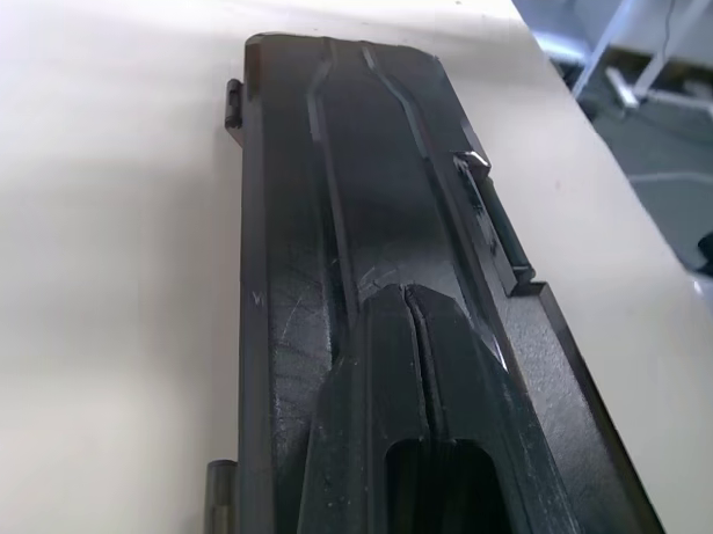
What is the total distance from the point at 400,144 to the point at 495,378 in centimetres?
9.5

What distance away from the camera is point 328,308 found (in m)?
0.100

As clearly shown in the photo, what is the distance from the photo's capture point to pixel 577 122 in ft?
0.711

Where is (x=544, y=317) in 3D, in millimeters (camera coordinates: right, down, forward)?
(48, 13, 115)

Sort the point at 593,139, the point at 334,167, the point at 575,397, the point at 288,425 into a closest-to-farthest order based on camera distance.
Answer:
the point at 288,425 → the point at 575,397 → the point at 334,167 → the point at 593,139

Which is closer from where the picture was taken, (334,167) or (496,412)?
(496,412)

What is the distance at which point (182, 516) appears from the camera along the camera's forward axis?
88 millimetres

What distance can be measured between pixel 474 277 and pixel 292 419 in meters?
0.058

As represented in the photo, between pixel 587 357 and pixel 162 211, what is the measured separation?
0.129 m

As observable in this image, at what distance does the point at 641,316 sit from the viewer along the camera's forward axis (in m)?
0.147

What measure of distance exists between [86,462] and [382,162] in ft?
0.339

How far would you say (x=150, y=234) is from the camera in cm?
12.6

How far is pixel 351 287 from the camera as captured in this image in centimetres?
10.5

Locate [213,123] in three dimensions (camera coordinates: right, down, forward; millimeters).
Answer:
(-50, -50, 159)

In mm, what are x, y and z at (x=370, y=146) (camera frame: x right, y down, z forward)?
(4, -37, 139)

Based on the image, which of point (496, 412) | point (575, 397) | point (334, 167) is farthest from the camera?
point (334, 167)

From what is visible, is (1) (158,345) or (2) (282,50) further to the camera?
(2) (282,50)

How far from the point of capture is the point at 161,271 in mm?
120

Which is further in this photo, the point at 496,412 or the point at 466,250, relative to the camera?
the point at 466,250

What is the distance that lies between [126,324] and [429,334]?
76mm

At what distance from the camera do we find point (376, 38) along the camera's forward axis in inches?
8.80

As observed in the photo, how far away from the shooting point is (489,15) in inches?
10.63

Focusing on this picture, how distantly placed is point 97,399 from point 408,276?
0.074m
